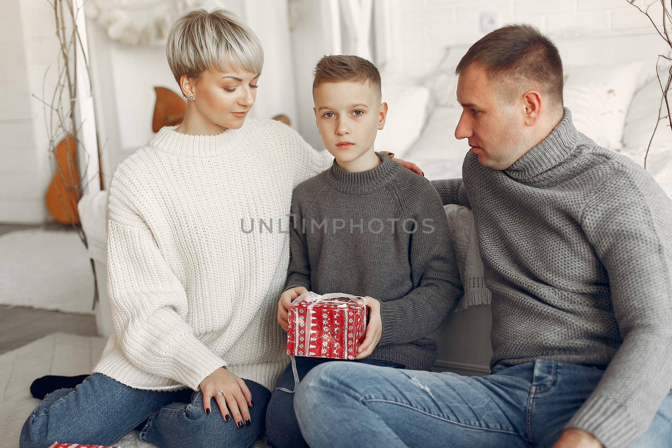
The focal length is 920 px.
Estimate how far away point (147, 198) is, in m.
2.091
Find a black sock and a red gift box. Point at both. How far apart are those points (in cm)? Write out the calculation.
Black sock: at (53, 384), depth: about 242.8 cm
Red gift box: at (326, 326), depth: about 190.3 cm
Offset across the image: about 75.7 cm
Depth offset = 242.8 - 190.3 = 52.5 cm
Total distance = sqrt(offset across the image^2 + depth offset^2) = sqrt(75.7^2 + 52.5^2) = 92.1 cm
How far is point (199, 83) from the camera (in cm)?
210.3
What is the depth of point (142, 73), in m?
3.514
